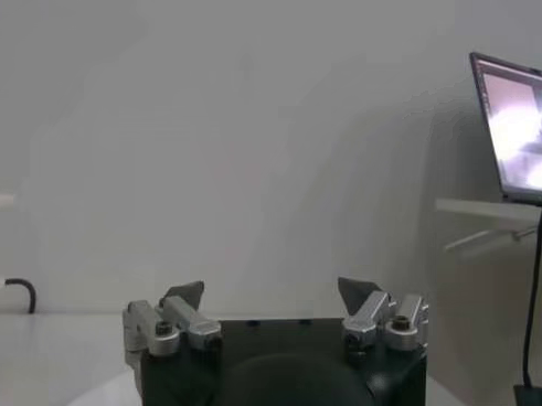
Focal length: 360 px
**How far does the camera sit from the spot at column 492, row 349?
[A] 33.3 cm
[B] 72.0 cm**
B

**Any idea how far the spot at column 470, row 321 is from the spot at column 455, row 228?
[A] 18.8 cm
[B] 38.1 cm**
A

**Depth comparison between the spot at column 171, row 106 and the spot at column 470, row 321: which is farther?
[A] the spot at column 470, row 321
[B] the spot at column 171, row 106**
A

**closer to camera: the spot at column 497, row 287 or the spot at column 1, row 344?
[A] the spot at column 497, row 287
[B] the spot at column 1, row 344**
B

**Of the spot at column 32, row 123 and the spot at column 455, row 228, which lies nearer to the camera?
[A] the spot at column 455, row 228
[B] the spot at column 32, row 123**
B

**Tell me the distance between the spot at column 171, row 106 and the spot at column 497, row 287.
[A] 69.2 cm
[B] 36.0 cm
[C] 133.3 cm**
A

